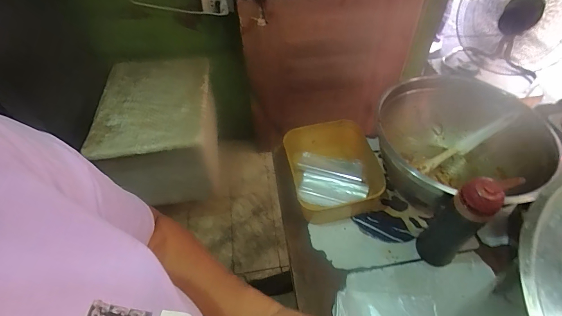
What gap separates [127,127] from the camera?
1149 mm

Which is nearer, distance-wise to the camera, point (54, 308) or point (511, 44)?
point (54, 308)

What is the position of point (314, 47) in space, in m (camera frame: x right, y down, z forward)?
(0.152, -0.496, 1.423)

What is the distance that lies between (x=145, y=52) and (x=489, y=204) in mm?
1484

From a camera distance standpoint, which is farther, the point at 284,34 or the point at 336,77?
the point at 336,77

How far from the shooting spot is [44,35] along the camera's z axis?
1.27m

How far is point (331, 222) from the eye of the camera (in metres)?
0.59

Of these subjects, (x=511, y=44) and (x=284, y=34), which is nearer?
(x=284, y=34)

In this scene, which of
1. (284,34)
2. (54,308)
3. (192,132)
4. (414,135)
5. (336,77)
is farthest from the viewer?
(336,77)

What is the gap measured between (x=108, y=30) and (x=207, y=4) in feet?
1.47

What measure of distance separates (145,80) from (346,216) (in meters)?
1.07

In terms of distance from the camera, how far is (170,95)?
122.2 centimetres

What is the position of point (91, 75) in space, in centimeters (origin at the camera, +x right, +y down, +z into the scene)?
(-79.3, -34.8, 139.2)

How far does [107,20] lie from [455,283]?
151.9 centimetres

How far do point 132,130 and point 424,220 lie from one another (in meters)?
0.98

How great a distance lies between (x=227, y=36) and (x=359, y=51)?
59.3 cm

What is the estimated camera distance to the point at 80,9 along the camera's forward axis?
1.30m

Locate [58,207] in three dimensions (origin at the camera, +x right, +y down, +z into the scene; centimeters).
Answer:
(-13.6, 3.1, 20.2)

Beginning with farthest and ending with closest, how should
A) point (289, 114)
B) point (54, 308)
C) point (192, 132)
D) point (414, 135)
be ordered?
point (289, 114), point (192, 132), point (414, 135), point (54, 308)

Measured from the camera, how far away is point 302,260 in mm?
551

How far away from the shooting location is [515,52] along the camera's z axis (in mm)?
1583

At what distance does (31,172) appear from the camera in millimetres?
202

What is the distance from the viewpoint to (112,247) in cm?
21.4
